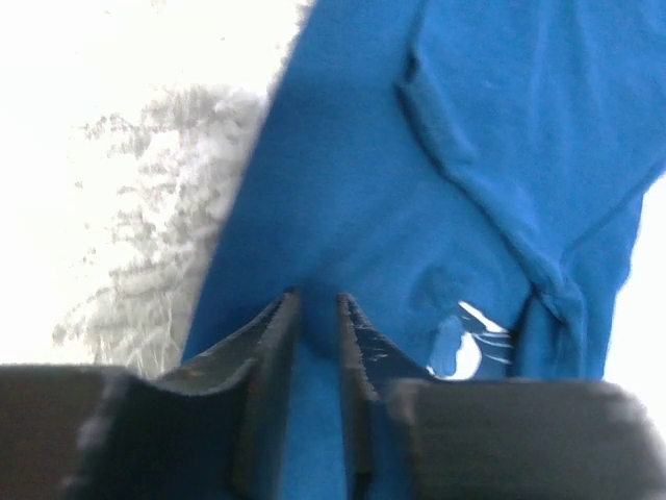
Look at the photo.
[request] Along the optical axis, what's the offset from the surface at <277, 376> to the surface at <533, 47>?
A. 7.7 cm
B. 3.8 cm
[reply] A.
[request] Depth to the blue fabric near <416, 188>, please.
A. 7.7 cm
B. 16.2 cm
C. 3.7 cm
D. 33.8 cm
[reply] B.
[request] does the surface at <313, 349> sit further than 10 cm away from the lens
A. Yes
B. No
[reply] A.
